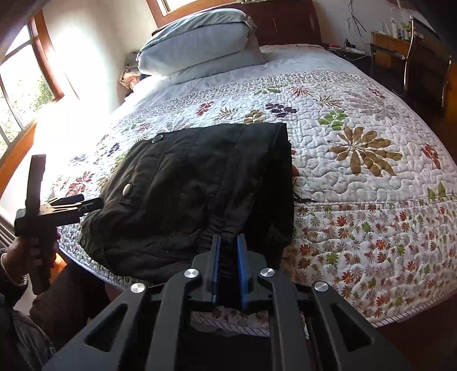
excess range of the quilt at <357, 176> relative to the spot at pixel <356, 256>: 59mm.
3D dist the quilt at <357, 176> to the spot at pixel <280, 71>: 678mm.
lens-to-black pants at <197, 182> distance: 172mm.
lens-to-spot at pixel <356, 76> distance: 461mm.
sensor-to-spot at pixel <350, 313> distance: 45mm.
nearest pick (the spot at pixel <280, 71>, the spot at pixel <247, 230>): The spot at pixel <247, 230>.
